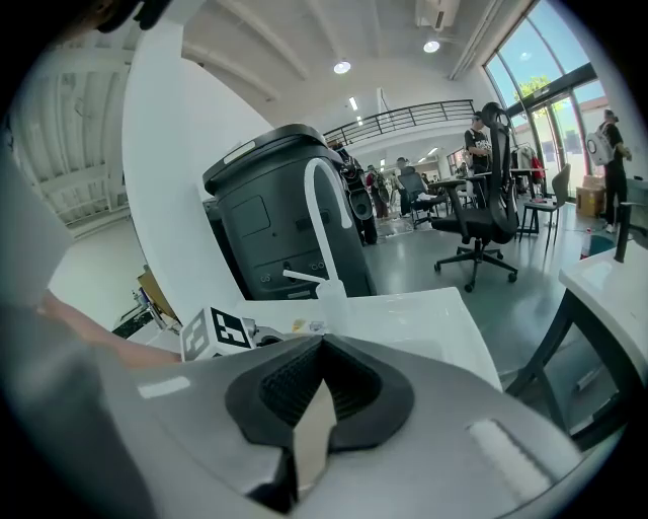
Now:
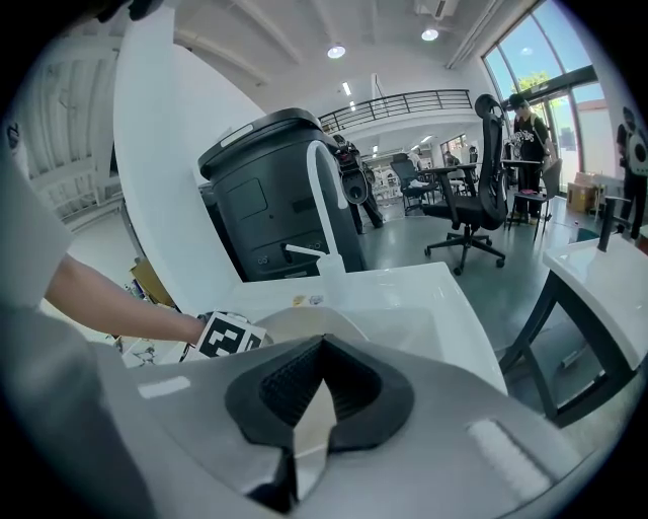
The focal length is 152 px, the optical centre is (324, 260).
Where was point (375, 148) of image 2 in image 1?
[382, 162]
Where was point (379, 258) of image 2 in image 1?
[387, 275]
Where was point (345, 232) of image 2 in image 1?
[349, 252]
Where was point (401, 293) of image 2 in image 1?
[407, 322]
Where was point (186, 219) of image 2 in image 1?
[189, 235]
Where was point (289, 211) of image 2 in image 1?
[292, 229]
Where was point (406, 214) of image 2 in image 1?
[415, 227]
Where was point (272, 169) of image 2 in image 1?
[276, 187]
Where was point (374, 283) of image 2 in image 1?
[378, 310]
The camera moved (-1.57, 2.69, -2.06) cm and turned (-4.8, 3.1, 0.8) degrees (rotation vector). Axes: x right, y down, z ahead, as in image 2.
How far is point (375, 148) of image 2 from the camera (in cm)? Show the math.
In image 1: (382, 162)
Lens distortion: too large to triangulate
Depth: about 443.8 cm
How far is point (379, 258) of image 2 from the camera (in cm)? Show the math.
In image 1: (387, 275)
Lens distortion: small
Without the rotation = (387, 275) rotated by (4.8, -3.1, -0.8) degrees = (377, 261)
Parallax in y = 261 - 258 = 3 px, too small to triangulate
Depth: about 153.7 cm
